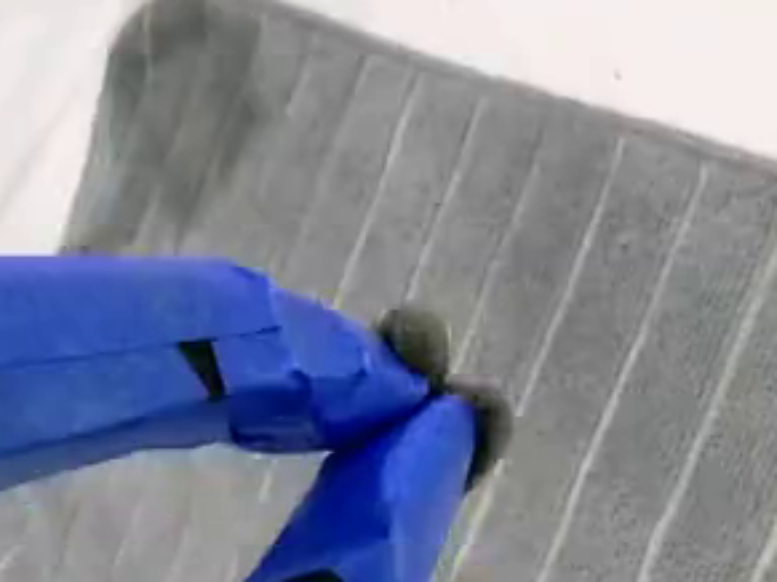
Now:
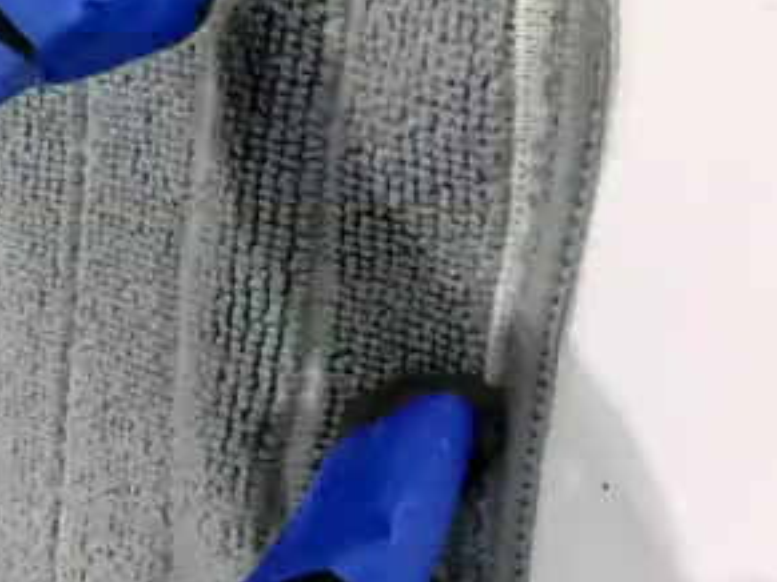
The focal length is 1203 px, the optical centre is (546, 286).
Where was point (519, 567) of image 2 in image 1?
out of view
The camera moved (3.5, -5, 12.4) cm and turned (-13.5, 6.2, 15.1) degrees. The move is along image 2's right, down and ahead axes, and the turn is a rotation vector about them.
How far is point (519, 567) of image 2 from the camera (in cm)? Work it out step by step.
In image 1: out of view, so can't triangulate
Depth ~ 13.8 cm
